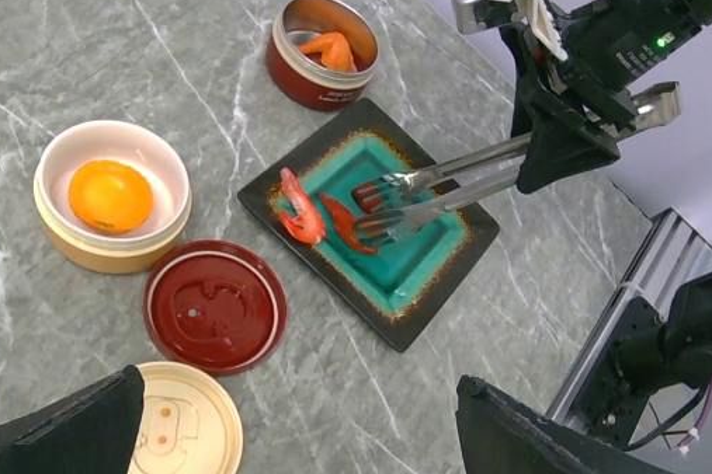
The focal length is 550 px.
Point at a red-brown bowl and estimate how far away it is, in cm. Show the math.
Pixel: (294, 82)
Opposite edges: (269, 38), (374, 68)
Size in the image = √((374 - 269)² + (68 - 38)²) = 109 px
Actual size ≈ 11.6 cm
Distance from the camera = focal length · actual size / size in the image = 550 · 11.6 / 109 = 58.5 cm
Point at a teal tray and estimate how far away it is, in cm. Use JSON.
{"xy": [434, 261], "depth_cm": 55.6}
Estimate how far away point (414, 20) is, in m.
0.714
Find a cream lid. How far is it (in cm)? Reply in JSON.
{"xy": [179, 441], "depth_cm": 41.3}
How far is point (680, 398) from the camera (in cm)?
62.8
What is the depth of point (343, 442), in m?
0.466
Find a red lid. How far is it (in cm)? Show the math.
Pixel: (214, 305)
Opposite edges: (146, 280), (283, 331)
Size in the image = √((283 - 146)² + (331 - 280)²) = 146 px
Actual size ≈ 12.0 cm
Distance from the camera = focal length · actual size / size in the image = 550 · 12.0 / 146 = 45.2 cm
